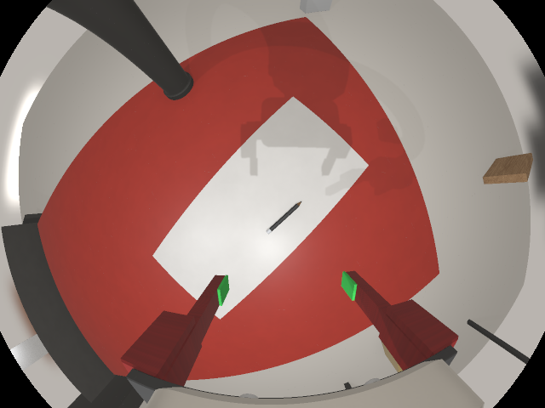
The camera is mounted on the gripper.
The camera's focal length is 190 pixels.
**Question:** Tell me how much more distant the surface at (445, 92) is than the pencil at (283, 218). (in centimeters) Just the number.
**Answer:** 60.1

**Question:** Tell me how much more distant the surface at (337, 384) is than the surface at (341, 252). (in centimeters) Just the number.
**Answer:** 67.7

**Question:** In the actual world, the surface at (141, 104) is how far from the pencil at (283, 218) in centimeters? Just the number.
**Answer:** 54.3

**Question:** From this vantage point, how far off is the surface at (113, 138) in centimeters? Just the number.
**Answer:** 42.1

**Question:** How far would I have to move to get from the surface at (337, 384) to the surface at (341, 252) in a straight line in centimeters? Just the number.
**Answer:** 179.2

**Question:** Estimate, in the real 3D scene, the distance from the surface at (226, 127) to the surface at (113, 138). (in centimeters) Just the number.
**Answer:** 39.8

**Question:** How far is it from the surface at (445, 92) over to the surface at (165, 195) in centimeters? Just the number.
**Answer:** 229.7

